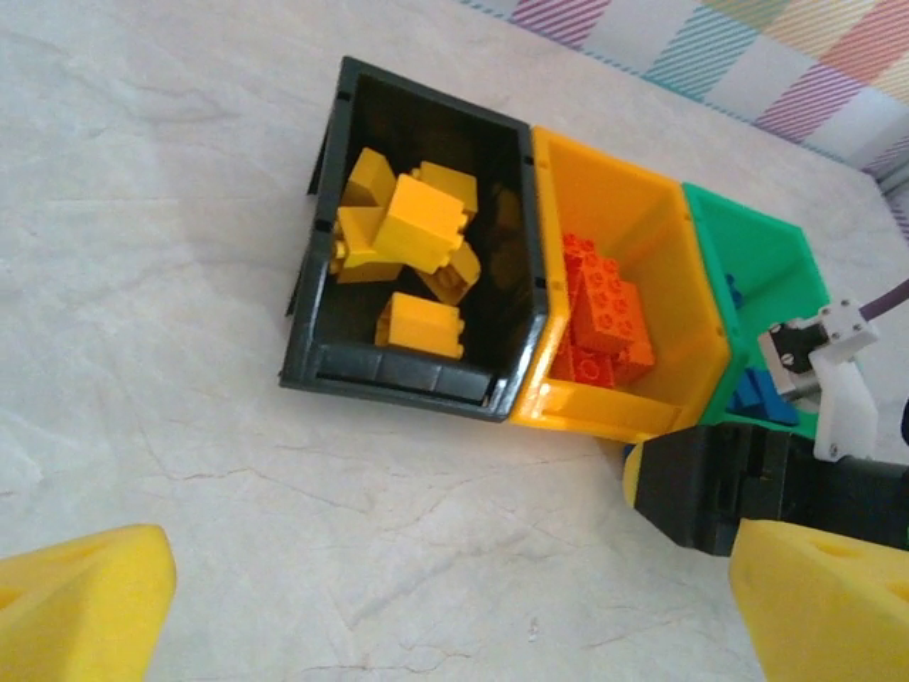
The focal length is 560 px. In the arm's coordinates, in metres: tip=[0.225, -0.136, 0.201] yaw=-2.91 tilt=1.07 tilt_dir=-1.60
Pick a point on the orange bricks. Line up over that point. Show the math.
Orange bricks: pixel (604, 304)
Going straight down, the gripper lands at: (267, 634)
Offset right in the image ≈ 0.164 m
Offset up in the image ≈ 0.180 m
Image right, in the arm's axes = (cos(yaw), sin(yaw)) = (cos(-2.91), sin(-2.91)) = (-0.973, -0.230)
Image up, in the arm's axes = (-sin(yaw), cos(yaw)) = (0.230, -0.973)
Move = offset right × image right + offset up × image up = 0.164 × (-0.973, -0.230) + 0.180 × (0.230, -0.973) = (-0.118, -0.213) m
Goal = tip + move = (0.225, -0.136) + (-0.118, -0.213) = (0.107, -0.349) m
Distance to move = √((-0.118)² + (-0.213)²) = 0.244 m
Lined up already (within 0.02 m)? 0.244 ≥ 0.02, so no
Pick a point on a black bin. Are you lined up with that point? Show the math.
Black bin: pixel (405, 388)
Going straight down, the gripper lands at: (267, 634)
Offset right in the image ≈ 0.044 m
Offset up in the image ≈ 0.108 m
Image right, in the arm's axes = (cos(yaw), sin(yaw)) = (cos(-2.91), sin(-2.91)) = (-0.973, -0.230)
Image up, in the arm's axes = (-sin(yaw), cos(yaw)) = (0.230, -0.973)
Move = offset right × image right + offset up × image up = 0.044 × (-0.973, -0.230) + 0.108 × (0.230, -0.973) = (-0.018, -0.115) m
Goal = tip + move = (0.225, -0.136) + (-0.018, -0.115) = (0.207, -0.251) m
Distance to move = √((-0.018)² + (-0.115)²) = 0.116 m
Lined up (within 0.02 m)? 0.116 ≥ 0.02, so no
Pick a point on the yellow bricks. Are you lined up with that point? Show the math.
Yellow bricks: pixel (405, 235)
Going straight down, the gripper lands at: (267, 634)
Offset right in the image ≈ 0.032 m
Offset up in the image ≈ 0.184 m
Image right, in the arm's axes = (cos(yaw), sin(yaw)) = (cos(-2.91), sin(-2.91)) = (-0.973, -0.230)
Image up, in the arm's axes = (-sin(yaw), cos(yaw)) = (0.230, -0.973)
Move = offset right × image right + offset up × image up = 0.032 × (-0.973, -0.230) + 0.184 × (0.230, -0.973) = (0.011, -0.186) m
Goal = tip + move = (0.225, -0.136) + (0.011, -0.186) = (0.236, -0.322) m
Distance to move = √(0.011² + (-0.186)²) = 0.186 m
Lined up (within 0.02 m)? 0.186 ≥ 0.02, so no
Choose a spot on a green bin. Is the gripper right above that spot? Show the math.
Green bin: pixel (760, 262)
Going straight down, the gripper lands at: (267, 634)
Offset right in the image ≈ 0.330 m
Offset up in the image ≈ 0.267 m
Image right, in the arm's axes = (cos(yaw), sin(yaw)) = (cos(-2.91), sin(-2.91)) = (-0.973, -0.230)
Image up, in the arm's axes = (-sin(yaw), cos(yaw)) = (0.230, -0.973)
Move = offset right × image right + offset up × image up = 0.330 × (-0.973, -0.230) + 0.267 × (0.230, -0.973) = (-0.260, -0.336) m
Goal = tip + move = (0.225, -0.136) + (-0.260, -0.336) = (-0.035, -0.472) m
Distance to move = √((-0.260)² + (-0.336)²) = 0.425 m
Lined up (within 0.02 m)? 0.425 ≥ 0.02, so no
